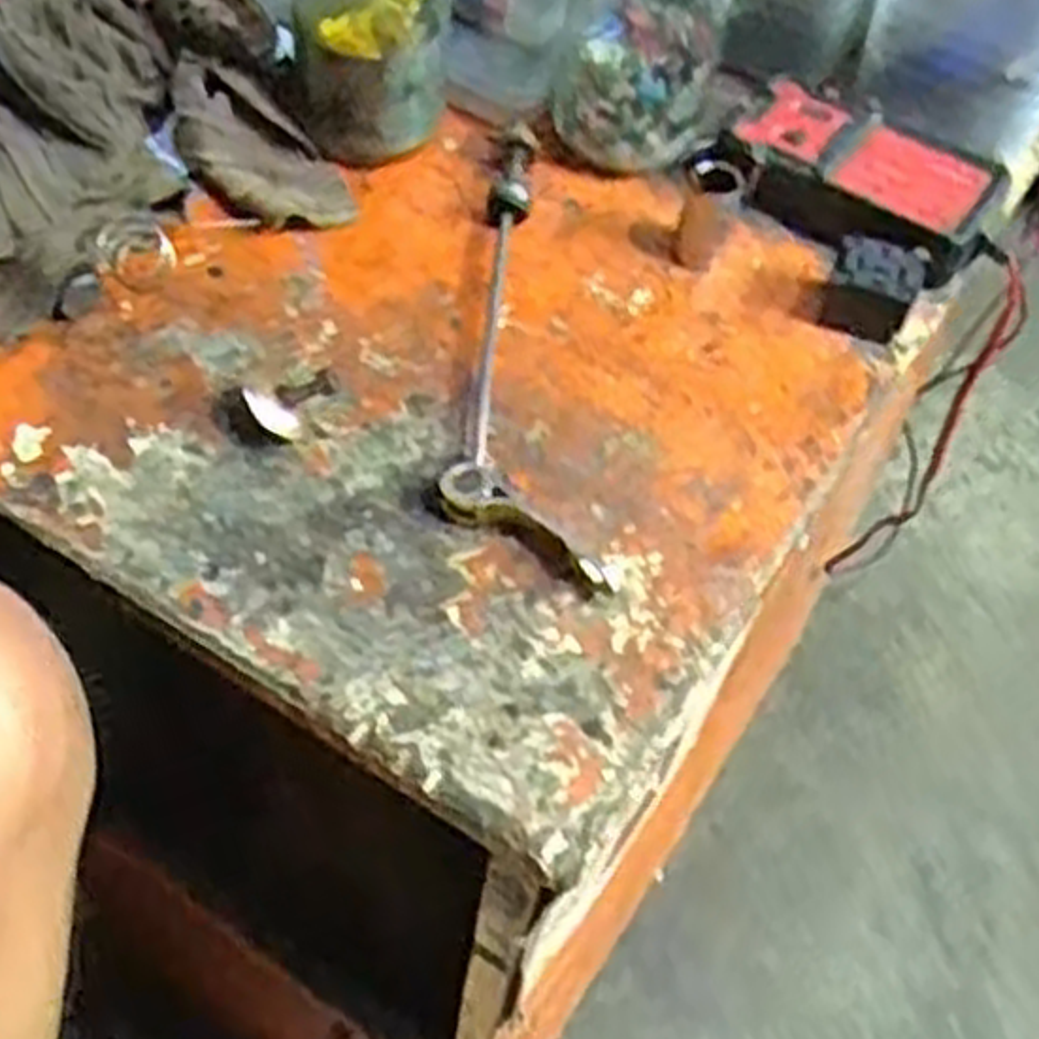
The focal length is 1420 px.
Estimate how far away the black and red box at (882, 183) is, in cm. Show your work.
Endpoints: (730, 127), (985, 237)
True size ≈ 11.2 cm
Size in the image = √((985 − 730)² + (237 − 127)²) = 278 px
Distance = focal length × true size / size in the image = 1420 × 11.2 / 278 = 57.2 cm
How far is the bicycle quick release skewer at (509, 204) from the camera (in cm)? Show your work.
Endpoints: (517, 126), (603, 595)
True size ≈ 17.3 cm
Size in the image = √((603 − 517)² + (595 − 126)²) = 477 px
Distance = focal length × true size / size in the image = 1420 × 17.3 / 477 = 51.5 cm
